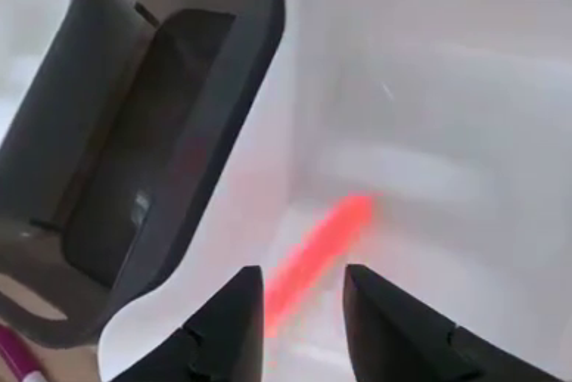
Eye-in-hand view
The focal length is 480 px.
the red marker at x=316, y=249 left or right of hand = right
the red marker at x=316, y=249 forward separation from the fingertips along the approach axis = 9.8 cm
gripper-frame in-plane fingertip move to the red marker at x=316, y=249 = right: 1.4 cm and down: 4.0 cm
